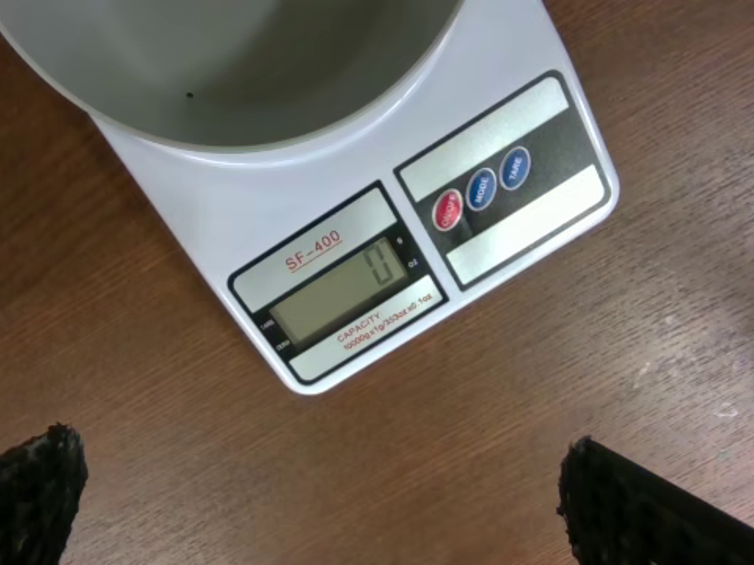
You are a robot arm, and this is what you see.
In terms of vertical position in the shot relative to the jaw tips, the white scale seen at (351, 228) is further up.
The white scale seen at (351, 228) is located 0.109 m from the end effector's fingertips.
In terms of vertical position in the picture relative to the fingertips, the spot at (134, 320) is further up.
